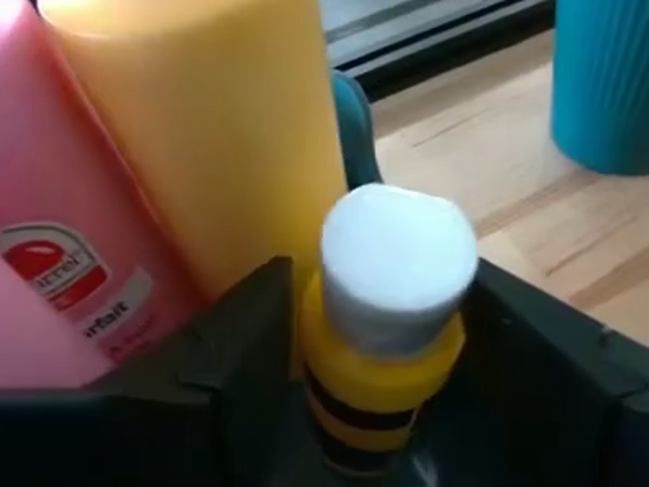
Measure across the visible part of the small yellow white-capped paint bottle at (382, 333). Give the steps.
True span: about 2.8 cm
Edges: (303, 315), (459, 351)
Span in pixels = sqrt((459 - 303)^2 + (351 - 315)^2) = 160 px
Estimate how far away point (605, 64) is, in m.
0.18
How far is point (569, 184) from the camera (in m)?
0.22
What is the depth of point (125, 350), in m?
0.12
